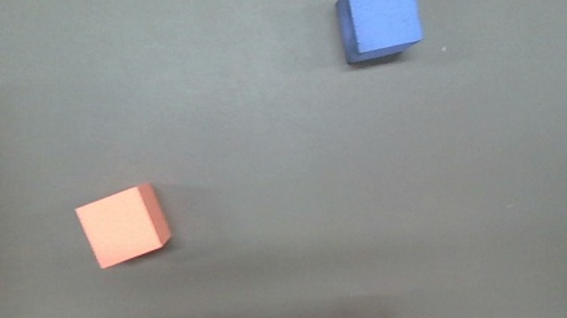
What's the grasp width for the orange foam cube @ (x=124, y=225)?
8 centimetres
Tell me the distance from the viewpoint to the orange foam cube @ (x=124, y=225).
47 centimetres
